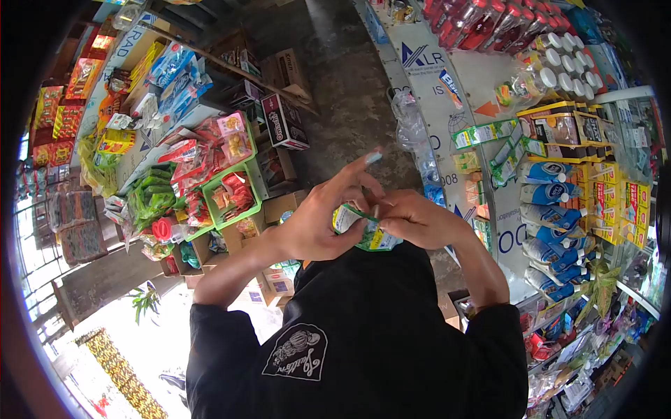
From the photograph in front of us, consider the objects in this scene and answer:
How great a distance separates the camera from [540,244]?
1.262ft

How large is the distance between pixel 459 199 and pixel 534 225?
464 mm

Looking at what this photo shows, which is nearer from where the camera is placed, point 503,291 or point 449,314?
point 503,291

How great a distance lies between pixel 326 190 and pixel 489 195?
1.510 ft

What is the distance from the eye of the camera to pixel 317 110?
137.3 cm

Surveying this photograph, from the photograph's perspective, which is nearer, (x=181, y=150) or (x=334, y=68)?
(x=181, y=150)

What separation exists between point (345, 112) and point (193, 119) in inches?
39.49

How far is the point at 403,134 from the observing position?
1.139 metres

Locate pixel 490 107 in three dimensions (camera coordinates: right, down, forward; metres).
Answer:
(0.371, -0.274, 0.407)

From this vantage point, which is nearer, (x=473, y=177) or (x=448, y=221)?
(x=448, y=221)

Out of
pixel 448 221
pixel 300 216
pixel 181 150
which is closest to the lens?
pixel 300 216

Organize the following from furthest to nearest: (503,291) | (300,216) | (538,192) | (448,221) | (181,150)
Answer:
(181,150) → (538,192) → (503,291) → (448,221) → (300,216)

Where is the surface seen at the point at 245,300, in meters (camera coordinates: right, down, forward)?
(-0.706, 0.611, 1.315)

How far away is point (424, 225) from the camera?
0.826 feet

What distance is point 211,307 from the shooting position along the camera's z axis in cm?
30.9

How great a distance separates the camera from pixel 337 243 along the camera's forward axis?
247 millimetres

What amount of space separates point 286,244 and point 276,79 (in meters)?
1.277

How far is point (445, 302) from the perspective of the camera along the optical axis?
4.702ft

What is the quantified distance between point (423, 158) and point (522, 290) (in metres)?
0.958

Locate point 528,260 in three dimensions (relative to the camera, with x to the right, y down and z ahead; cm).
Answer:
(56.4, 14.3, 47.0)

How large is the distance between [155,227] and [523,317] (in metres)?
2.753

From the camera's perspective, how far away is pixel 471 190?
0.802 meters

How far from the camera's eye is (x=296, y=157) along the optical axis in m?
1.480
